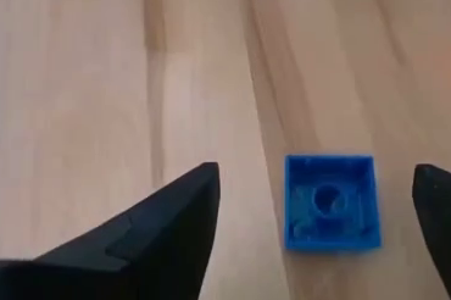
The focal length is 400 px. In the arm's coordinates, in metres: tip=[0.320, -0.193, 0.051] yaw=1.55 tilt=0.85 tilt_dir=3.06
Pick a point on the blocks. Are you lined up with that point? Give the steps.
Blocks: at (332, 204)
Spot straight below the gripper: (302, 218)
Offset right in the image ≈ 0.011 m
Offset up in the image ≈ 0.006 m
Image right, in the arm's axes = (cos(yaw), sin(yaw)) = (cos(1.55), sin(1.55)) = (0.021, 1.000)
Image up, in the arm's axes = (-sin(yaw), cos(yaw)) = (-1.000, 0.021)
Move = offset right × image right + offset up × image up = 0.011 × (0.021, 1.000) + 0.006 × (-1.000, 0.021) = (-0.006, 0.011) m
Goal = tip + move = (0.320, -0.193) + (-0.006, 0.011) = (0.314, -0.182) m
Distance to move = √((-0.006)² + 0.011²) = 0.013 m
Lined up (within 0.02 m)? 0.013 < 0.02, so yes
